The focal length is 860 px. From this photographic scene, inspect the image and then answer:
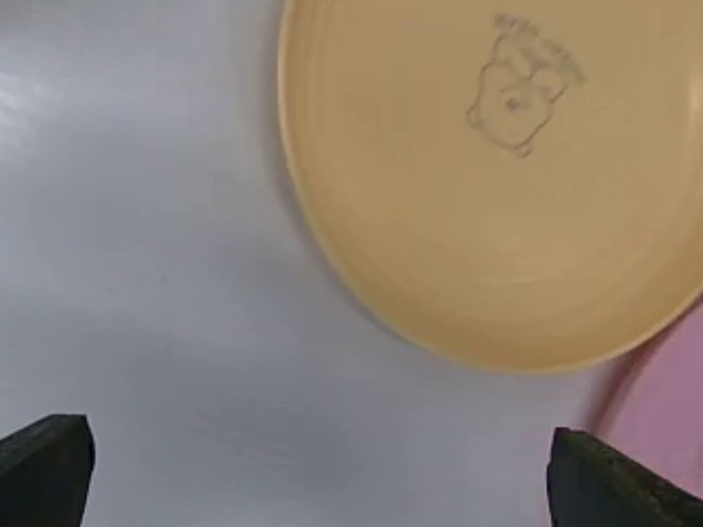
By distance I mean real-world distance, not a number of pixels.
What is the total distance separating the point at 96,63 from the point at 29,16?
0.023 m

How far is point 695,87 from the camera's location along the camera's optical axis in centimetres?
34.3

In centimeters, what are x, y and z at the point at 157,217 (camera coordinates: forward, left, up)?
(27.7, 6.3, 1.4)

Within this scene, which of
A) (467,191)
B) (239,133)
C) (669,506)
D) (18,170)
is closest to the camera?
(669,506)

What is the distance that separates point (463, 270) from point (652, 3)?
0.125m

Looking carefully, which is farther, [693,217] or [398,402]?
[693,217]

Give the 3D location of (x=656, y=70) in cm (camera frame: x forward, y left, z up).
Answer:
(33.7, -11.8, 7.4)

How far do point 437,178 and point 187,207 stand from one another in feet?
0.292

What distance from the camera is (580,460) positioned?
0.410 feet

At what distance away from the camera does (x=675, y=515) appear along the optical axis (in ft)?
0.322

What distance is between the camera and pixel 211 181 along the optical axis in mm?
283

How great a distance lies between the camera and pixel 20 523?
0.385 ft

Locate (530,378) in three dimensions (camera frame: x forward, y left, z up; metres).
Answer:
(0.334, -0.071, -0.046)

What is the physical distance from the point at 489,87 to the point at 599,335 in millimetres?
101

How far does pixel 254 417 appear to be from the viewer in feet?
0.969

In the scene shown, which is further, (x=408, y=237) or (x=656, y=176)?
(x=656, y=176)

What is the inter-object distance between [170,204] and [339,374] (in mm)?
84

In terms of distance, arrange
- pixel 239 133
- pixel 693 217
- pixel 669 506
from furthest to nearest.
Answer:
1. pixel 693 217
2. pixel 239 133
3. pixel 669 506

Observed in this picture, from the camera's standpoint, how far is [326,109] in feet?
0.951

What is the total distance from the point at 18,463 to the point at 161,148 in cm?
17.1

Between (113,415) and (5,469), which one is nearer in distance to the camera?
(5,469)

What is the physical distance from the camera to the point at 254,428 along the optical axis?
0.296m

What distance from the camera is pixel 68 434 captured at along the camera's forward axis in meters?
0.138
